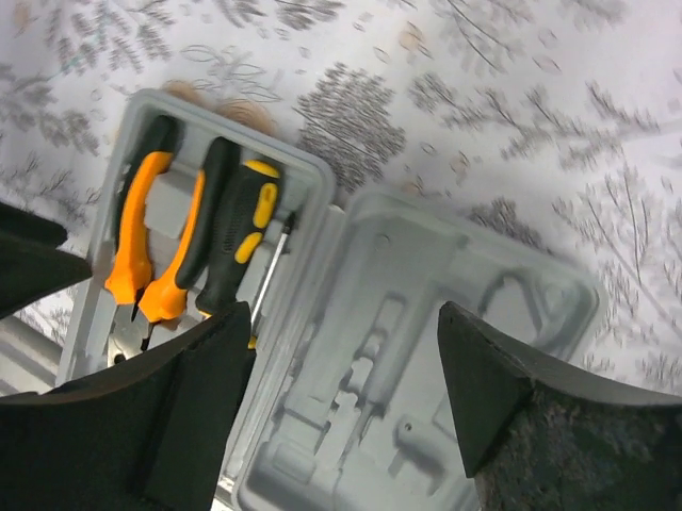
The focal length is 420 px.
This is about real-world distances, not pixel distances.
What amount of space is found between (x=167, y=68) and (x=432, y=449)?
0.820 ft

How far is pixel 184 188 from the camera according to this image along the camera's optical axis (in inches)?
8.56

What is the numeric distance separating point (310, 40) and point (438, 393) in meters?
0.192

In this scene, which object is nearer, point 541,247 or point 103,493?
point 103,493

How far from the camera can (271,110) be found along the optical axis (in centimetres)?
22.0

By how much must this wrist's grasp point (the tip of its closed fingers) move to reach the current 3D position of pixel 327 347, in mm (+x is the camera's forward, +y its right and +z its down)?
(70, -8, 27)

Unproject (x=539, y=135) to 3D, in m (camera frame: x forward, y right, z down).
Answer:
(0.192, 0.090, -0.058)

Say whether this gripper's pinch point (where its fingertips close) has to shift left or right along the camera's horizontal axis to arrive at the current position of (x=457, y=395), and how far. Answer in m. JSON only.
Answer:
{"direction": "right", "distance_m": 0.033}

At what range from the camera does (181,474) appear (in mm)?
87

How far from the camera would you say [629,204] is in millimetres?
187

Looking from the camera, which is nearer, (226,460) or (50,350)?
(226,460)

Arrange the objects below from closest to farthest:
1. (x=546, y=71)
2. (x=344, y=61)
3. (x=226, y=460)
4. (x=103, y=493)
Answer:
(x=103, y=493), (x=546, y=71), (x=344, y=61), (x=226, y=460)

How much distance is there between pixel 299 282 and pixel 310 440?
0.098 metres

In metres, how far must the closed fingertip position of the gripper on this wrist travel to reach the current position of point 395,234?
0.070

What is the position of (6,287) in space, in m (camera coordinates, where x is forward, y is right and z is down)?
(0.199, -0.163, 0.013)

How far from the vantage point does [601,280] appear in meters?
0.194

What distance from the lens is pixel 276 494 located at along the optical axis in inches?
9.33

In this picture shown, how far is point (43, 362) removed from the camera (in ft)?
0.938

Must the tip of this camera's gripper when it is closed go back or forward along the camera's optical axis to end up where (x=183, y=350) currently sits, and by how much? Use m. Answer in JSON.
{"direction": "back", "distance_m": 0.052}

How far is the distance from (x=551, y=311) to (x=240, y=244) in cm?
15.3

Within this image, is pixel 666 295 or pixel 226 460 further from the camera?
pixel 226 460

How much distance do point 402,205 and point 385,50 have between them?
76 mm

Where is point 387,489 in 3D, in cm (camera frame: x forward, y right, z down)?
(22.8, 2.3, 12.6)

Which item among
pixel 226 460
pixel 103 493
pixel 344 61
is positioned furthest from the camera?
pixel 226 460

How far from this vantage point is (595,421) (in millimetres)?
54

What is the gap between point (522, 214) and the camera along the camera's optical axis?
198mm

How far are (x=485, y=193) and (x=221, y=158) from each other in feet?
0.428
